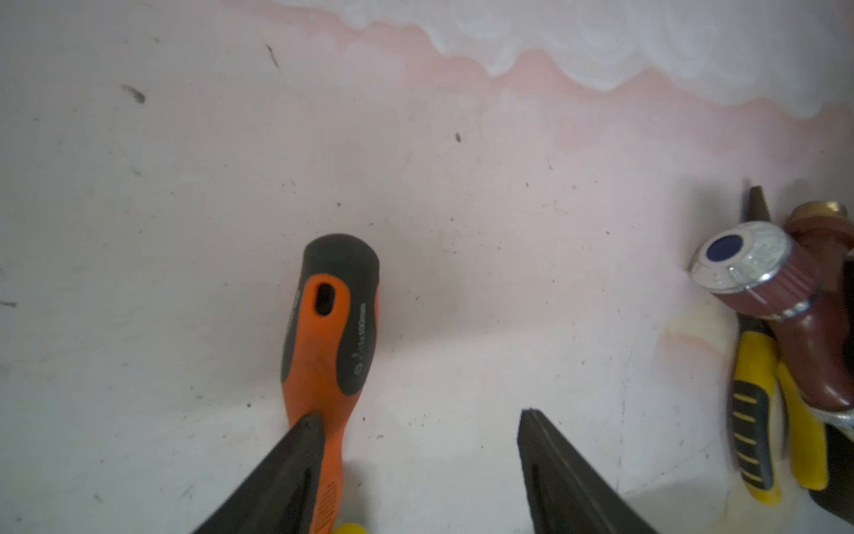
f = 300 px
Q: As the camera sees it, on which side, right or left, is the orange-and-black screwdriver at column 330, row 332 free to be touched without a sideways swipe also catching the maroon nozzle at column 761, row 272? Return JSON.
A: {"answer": "left"}
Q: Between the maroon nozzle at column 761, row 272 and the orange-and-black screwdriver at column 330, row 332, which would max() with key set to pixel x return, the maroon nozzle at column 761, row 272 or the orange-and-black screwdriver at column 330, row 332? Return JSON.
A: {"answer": "the maroon nozzle"}
